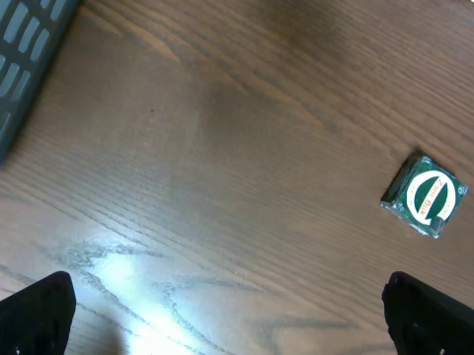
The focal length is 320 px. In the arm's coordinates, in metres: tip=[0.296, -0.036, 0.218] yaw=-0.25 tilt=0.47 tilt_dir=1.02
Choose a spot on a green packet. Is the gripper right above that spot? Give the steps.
Green packet: at (425, 193)
Going straight down, the gripper lands at: (191, 209)
Gap right in the image ≈ 0.236 m
Gap up in the image ≈ 0.017 m
Image right, in the arm's axes = (cos(yaw), sin(yaw)) = (cos(-0.25), sin(-0.25)) = (0.969, -0.247)
Image up, in the arm's axes = (-sin(yaw), cos(yaw)) = (0.247, 0.969)
Move = gap right × image right + gap up × image up = 0.236 × (0.969, -0.247) + 0.017 × (0.247, 0.969) = (0.233, -0.042) m
Target = tip + move = (0.296, -0.036) + (0.233, -0.042) = (0.529, -0.078) m
Distance to move = √(0.233² + (-0.042)²) = 0.237 m
Lined up (within 0.02 m)? 0.237 ≥ 0.02, so no
